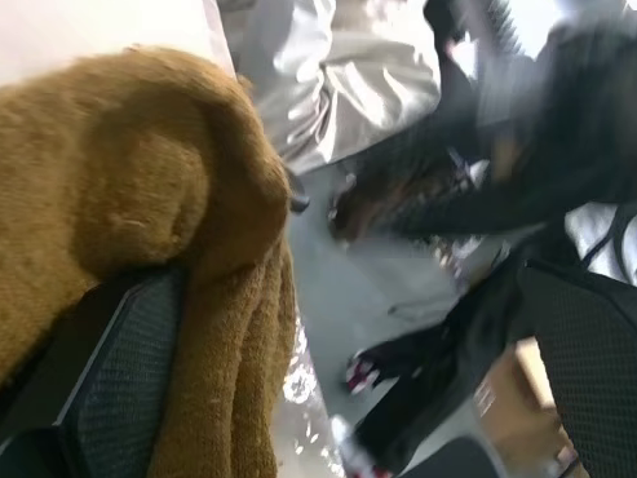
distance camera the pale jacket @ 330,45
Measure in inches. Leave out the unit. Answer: 28.3
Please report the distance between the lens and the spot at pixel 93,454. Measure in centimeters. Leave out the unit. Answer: 6.0
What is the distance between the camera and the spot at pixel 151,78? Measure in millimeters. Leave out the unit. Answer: 72
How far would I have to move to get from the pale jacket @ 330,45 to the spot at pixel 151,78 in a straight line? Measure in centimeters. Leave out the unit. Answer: 69.4
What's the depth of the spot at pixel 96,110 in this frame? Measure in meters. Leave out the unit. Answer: 0.071
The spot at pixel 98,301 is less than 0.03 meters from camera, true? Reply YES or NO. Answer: NO.
